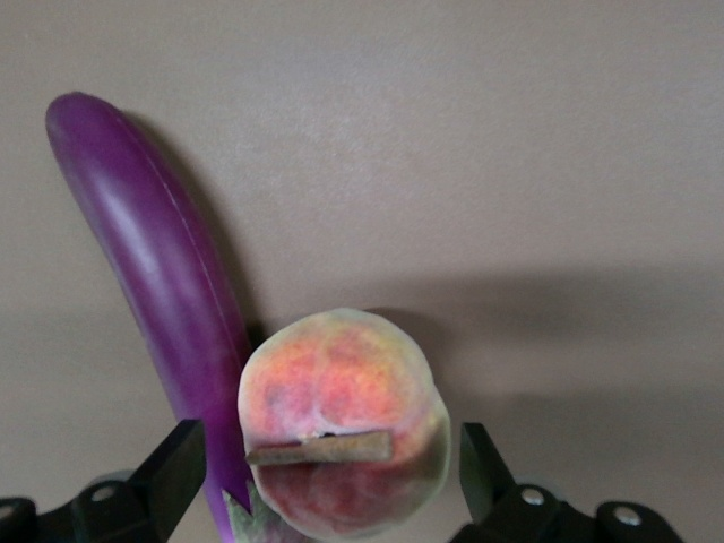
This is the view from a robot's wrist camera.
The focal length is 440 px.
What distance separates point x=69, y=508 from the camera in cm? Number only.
10.3

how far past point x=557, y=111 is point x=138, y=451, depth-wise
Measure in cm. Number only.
4.4

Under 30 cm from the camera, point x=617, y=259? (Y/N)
Y

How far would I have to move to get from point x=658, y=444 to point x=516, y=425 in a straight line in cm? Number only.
5.9

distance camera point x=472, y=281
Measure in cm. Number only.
19.0

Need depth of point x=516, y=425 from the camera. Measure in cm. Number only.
19.3

